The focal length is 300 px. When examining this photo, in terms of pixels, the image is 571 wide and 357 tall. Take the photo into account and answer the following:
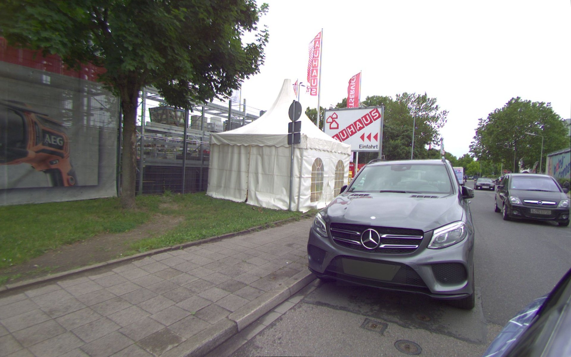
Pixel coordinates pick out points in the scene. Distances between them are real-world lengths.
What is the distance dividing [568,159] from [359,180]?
72684 mm

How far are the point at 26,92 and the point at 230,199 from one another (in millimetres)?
6088

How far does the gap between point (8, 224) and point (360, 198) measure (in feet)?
20.3

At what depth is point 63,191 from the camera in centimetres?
803

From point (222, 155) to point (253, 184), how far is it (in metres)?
1.80

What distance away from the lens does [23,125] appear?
7.19 meters

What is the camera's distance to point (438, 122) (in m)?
64.3

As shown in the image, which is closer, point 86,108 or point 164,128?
point 86,108

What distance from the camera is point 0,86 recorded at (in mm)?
6825

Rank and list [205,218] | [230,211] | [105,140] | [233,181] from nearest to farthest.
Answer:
[205,218], [230,211], [105,140], [233,181]

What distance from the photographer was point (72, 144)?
8123 millimetres

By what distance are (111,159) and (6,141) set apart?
8.12 feet

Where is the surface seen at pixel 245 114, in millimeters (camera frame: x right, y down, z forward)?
(-1833, -2965, 14955)

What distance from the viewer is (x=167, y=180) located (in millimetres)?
11132

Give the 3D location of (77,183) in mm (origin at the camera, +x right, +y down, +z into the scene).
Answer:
(-5738, 229, 8284)

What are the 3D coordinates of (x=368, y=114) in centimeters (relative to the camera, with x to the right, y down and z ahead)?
(585, -393, 1980)

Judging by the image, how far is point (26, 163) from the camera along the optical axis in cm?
728

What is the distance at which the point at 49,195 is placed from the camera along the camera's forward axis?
25.4 feet

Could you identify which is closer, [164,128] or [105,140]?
[105,140]

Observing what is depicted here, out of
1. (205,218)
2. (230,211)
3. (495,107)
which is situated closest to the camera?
(205,218)

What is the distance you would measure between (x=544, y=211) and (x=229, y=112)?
39.0 ft

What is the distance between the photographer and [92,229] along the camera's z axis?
5.31m

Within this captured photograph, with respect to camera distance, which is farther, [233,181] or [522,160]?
[522,160]
